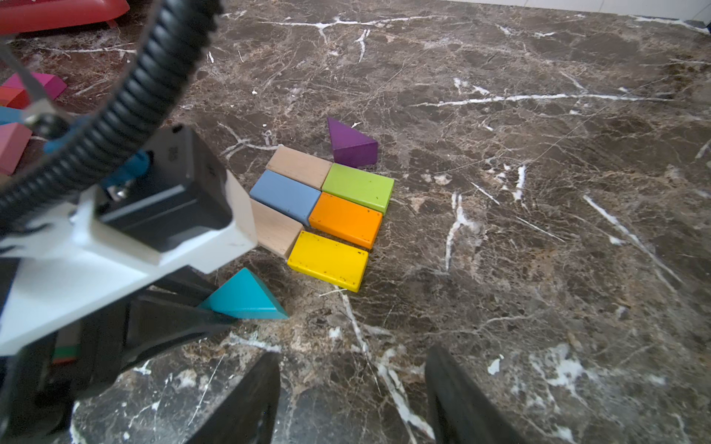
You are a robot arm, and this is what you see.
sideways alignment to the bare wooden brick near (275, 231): Left by 7 cm.
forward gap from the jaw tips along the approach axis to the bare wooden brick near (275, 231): 12 cm.
